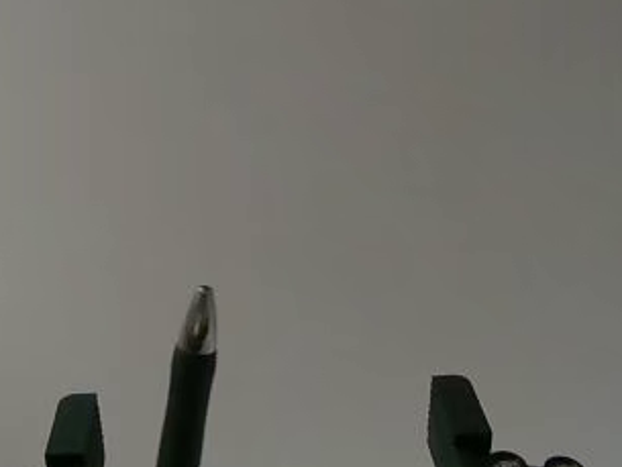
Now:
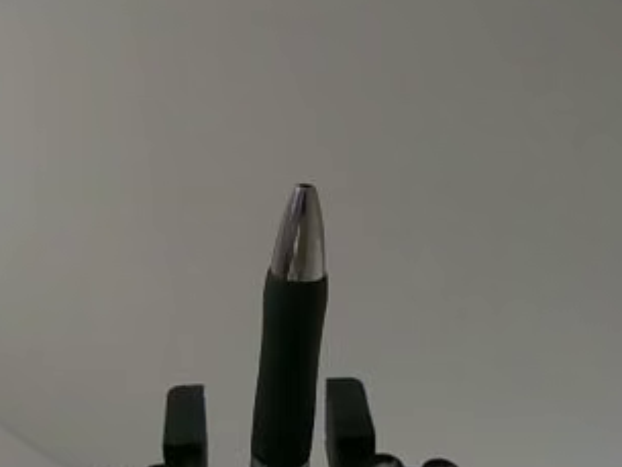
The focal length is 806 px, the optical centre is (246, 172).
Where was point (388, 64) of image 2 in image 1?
[289, 186]
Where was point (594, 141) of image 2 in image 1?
[445, 260]
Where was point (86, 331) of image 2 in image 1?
[10, 396]
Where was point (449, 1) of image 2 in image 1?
[337, 144]
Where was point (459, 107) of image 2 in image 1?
[343, 225]
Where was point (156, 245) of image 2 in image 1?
[84, 320]
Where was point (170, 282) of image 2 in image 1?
[94, 354]
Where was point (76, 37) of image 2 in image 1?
[34, 139]
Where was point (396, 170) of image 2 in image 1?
[293, 271]
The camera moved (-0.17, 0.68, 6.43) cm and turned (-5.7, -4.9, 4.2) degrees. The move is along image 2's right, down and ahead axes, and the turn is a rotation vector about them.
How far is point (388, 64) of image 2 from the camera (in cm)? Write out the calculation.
Match in image 1: (289, 186)
Lens distortion: small
Without the rotation = (289, 186) rotated by (5.7, 4.9, -4.2) degrees = (357, 100)
Parallax in y = 100 - 64 = 36 px
Pixels from centre = 100 - 172 = -72 px
Depth = (focal length * move down - pixels from centre * move ahead) / parallax = (806 * 0.68 - (-72) * 6.43) / 36 = (548.08 - (-462.96)) / 36 = 1011.04 / 36 = 28.1 cm
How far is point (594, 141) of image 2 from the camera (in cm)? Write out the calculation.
Match in image 1: (445, 260)
Lens distortion: small
Without the rotation = (445, 260) rotated by (5.7, 4.9, -4.2) degrees = (522, 163)
Parallax in x = 522 - 594 = -72 px
Pixels from centre = 522 - 246 = 276 px
Depth = (focal length * move right - pixels from centre * move ahead) / parallax = (806 * (-0.17) - 276 * 6.43) / (-72) = (-137.02 - 1774.68) / (-72) = -1911.7 / (-72) = 26.6 cm
